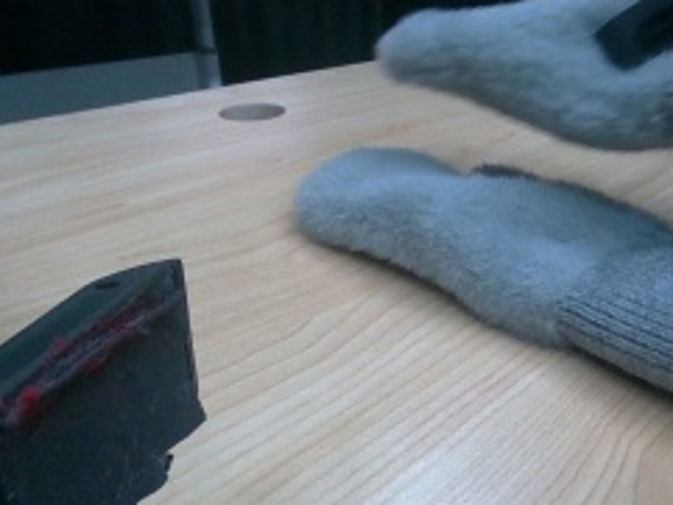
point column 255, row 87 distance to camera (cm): 55
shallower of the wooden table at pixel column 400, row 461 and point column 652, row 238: wooden table at pixel column 400, row 461
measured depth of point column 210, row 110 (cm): 49
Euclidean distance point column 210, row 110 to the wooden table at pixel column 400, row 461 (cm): 38
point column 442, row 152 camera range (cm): 39
